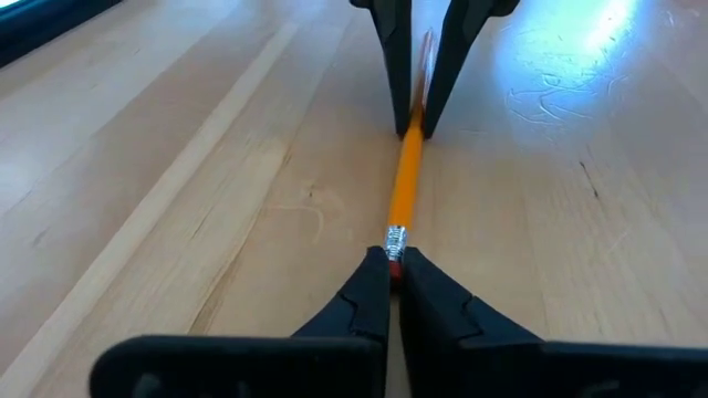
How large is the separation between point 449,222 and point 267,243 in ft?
0.20

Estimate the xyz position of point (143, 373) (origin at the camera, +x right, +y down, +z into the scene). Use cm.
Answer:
(-2.1, 1.7, 3.5)

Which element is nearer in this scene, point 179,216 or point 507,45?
point 179,216

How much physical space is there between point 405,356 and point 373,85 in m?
0.14

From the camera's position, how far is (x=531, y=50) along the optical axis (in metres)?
0.20

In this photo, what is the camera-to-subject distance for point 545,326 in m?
0.10

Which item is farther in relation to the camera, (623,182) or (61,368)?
(623,182)

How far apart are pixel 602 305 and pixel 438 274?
0.178ft

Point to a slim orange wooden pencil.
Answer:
(406, 177)

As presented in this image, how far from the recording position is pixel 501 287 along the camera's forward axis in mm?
105

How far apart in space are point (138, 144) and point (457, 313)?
14.9 centimetres

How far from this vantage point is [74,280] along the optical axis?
109 millimetres

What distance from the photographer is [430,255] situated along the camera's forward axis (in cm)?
11.5

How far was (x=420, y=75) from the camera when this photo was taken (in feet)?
0.60

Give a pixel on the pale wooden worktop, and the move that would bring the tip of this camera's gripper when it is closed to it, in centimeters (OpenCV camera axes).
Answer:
(177,166), offset (-8.2, -3.4, 3.4)

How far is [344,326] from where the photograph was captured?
6.0 cm

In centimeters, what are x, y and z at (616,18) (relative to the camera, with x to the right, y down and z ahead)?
(17.0, -12.1, 23.3)

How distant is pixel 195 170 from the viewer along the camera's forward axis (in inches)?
5.55

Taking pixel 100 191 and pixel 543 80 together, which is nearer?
pixel 100 191
